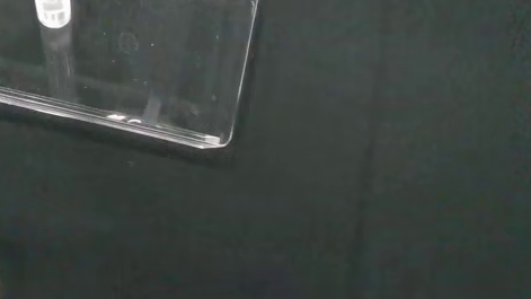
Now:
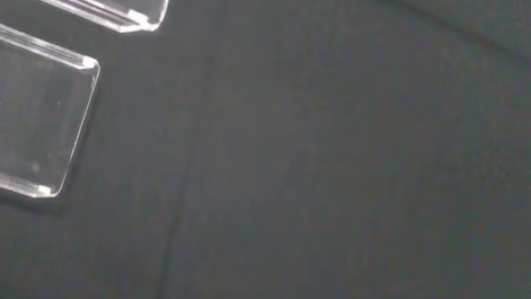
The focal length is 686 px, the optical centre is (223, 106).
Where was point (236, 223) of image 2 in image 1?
[442, 163]
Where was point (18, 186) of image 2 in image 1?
[183, 138]
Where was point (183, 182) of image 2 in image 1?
[371, 118]
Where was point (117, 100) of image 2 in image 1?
[283, 28]
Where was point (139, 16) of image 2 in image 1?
out of view
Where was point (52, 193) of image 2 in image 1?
[221, 143]
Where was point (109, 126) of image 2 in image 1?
[278, 60]
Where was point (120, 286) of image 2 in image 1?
[311, 245]
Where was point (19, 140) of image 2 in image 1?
[178, 85]
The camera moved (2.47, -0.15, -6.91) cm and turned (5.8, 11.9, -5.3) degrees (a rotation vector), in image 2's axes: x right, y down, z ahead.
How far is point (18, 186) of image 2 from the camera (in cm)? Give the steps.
In image 1: (183, 138)
Lens distortion: small
With the camera's turn undone = (183, 138) rotated by (-5.8, -11.9, 5.3) degrees = (29, 200)
Shift in y = 200 − 186 = 14 px
Pixels from centre = 200 − 106 = 94 px
Depth = (focal length × move down − pixels from centre × move ahead) / shift = (686 × (-0.15) − 94 × (-6.91)) / 14 = (-102.9 − (-649.54)) / 14 = 546.64 / 14 = 39.0 cm
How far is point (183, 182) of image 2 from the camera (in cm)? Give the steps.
In image 1: (371, 118)
Lens distortion: small
With the camera's turn undone = (371, 118) rotated by (-5.8, -11.9, 5.3) degrees = (222, 194)
Shift in x = 222 − 183 = 39 px
Pixels from centre = 222 − 223 = -1 px
Depth = (focal length × move right − pixels from centre × move ahead) / shift = (686 × 2.47 − (-1) × (-6.91)) / 39 = (1694.42 − 6.91) / 39 = 1687.51 / 39 = 43.3 cm
